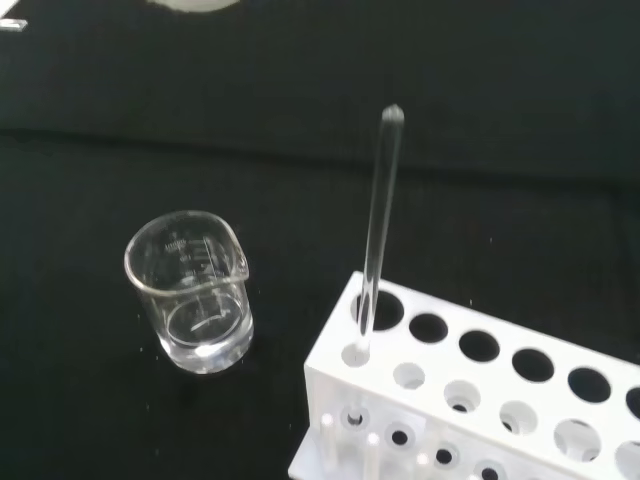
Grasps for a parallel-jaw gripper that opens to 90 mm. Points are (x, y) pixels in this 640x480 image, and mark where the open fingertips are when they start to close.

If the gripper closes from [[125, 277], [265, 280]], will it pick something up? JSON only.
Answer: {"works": true}

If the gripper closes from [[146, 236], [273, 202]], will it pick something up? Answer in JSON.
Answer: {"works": false, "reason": "slips"}

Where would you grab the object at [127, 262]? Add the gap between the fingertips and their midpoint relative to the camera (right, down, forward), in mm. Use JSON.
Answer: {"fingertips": [[119, 301], [257, 256]], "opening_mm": 89, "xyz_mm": [-84, 24, 388]}

